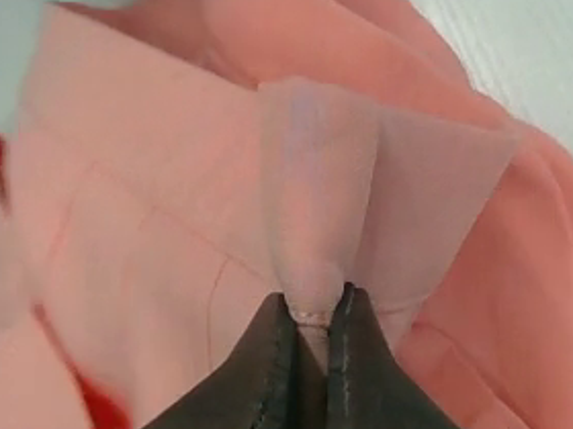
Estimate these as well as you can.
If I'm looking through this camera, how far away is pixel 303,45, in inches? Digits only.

11

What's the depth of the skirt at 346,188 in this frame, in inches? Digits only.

5

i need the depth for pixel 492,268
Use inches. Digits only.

11

